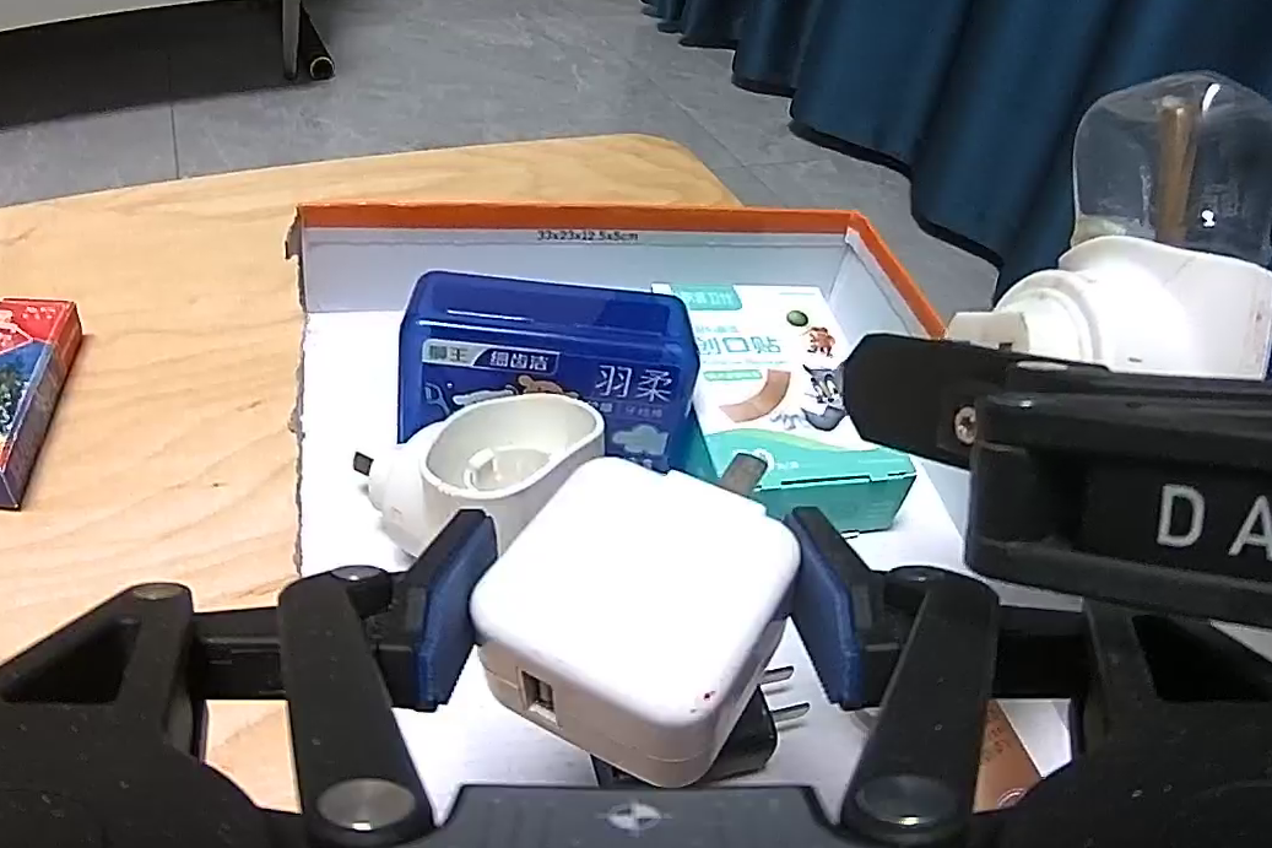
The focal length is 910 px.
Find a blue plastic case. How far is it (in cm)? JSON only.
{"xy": [476, 339], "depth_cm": 25.0}
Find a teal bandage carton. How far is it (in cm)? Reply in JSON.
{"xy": [769, 344], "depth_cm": 30.7}
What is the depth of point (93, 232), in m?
0.342
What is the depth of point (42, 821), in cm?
5.1
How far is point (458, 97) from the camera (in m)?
1.278
